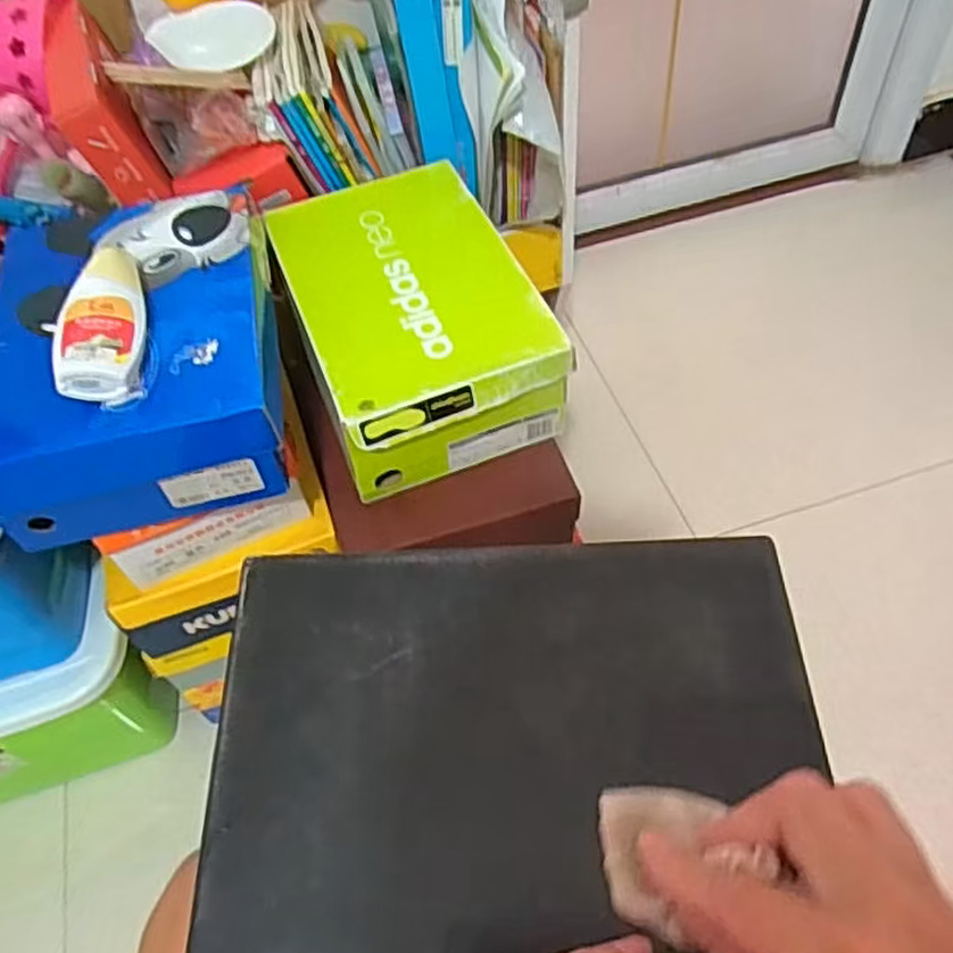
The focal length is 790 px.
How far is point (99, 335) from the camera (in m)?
0.559
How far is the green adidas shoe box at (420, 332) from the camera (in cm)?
72.1
